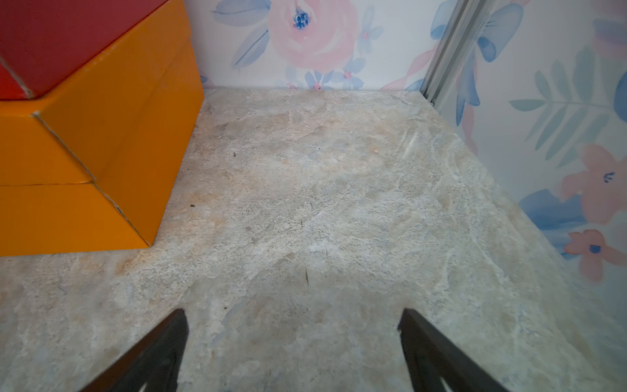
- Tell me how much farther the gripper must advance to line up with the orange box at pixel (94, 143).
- Still 6.4 cm.
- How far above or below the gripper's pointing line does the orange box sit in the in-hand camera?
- You need 5.6 cm up.
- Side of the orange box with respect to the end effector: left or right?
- I'm going with left.
